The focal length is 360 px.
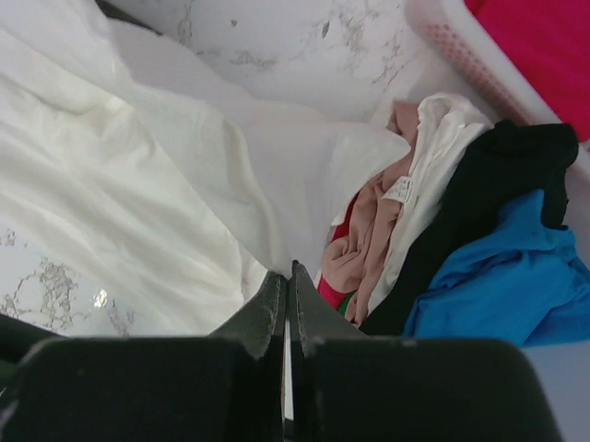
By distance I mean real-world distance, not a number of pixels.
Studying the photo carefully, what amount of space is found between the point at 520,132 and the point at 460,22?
3.75 inches

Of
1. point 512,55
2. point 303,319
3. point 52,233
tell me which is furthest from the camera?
point 512,55

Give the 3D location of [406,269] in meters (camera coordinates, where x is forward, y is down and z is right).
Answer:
(0.302, 0.040, 0.095)

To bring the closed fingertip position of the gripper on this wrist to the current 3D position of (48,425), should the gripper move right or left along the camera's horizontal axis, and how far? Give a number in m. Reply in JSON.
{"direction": "left", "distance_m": 0.018}

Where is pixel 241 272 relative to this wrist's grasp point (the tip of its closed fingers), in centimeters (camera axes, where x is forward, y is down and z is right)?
(20.1, 2.8, -4.8)

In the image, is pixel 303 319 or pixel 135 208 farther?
pixel 135 208

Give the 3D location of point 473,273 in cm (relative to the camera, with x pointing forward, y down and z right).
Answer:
(28.0, 4.1, 14.1)

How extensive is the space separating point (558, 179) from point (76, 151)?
1.273ft

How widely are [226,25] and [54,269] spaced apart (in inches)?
9.81

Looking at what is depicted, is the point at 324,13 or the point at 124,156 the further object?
the point at 324,13

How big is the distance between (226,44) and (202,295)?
219 mm

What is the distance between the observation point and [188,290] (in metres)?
0.330

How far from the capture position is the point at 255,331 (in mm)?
80

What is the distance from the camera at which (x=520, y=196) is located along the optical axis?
0.269 meters

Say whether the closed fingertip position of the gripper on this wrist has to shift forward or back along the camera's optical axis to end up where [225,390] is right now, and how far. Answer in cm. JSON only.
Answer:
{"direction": "back", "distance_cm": 11.6}

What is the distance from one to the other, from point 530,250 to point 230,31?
0.296 m

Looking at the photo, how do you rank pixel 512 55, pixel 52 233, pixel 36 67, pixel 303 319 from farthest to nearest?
pixel 512 55 > pixel 52 233 > pixel 36 67 > pixel 303 319

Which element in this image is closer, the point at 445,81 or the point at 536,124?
the point at 536,124

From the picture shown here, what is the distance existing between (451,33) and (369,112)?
9.4 centimetres

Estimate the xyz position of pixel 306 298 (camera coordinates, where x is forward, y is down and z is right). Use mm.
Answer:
(103, 22, 4)

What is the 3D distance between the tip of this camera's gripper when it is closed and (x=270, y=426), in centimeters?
8.3

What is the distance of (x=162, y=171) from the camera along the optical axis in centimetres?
29.8

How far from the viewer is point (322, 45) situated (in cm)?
31.9

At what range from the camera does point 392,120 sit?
1.164 ft

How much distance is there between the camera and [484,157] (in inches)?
11.14

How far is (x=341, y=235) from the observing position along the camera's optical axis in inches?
14.53

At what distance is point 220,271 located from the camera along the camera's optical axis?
0.338 meters
